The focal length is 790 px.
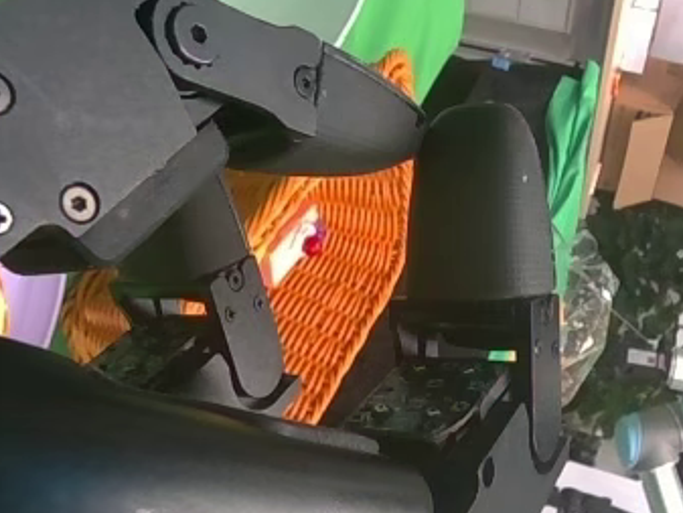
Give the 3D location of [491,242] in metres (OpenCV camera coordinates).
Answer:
(0.030, -0.003, 0.155)

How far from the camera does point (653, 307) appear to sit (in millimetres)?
4976

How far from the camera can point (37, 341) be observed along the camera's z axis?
355 millimetres

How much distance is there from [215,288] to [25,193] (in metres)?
0.08

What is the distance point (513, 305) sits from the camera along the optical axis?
0.502 feet

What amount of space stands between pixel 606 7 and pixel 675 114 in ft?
1.45

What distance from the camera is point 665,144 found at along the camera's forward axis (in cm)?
255.5

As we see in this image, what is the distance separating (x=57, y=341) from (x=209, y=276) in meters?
0.24

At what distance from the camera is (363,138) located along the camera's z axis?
15.0 cm

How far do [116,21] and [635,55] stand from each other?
2517 mm

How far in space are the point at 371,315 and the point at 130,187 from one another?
18.10 inches

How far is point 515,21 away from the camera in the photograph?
8.053 ft

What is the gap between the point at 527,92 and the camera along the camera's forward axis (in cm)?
138.4

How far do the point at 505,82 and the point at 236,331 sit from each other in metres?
1.30

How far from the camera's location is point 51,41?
10.3 cm

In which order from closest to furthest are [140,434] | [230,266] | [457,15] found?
[140,434] → [230,266] → [457,15]

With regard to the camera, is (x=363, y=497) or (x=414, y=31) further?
(x=414, y=31)

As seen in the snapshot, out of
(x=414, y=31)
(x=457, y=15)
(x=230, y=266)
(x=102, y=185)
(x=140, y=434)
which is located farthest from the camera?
(x=457, y=15)

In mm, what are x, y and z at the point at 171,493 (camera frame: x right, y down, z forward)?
(-16, 23, 79)

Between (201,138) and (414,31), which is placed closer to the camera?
(201,138)

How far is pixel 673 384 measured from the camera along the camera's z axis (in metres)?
1.32

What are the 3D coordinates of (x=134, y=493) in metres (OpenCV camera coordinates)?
(-0.019, 0.022, 0.076)

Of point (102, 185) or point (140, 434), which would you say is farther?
point (102, 185)
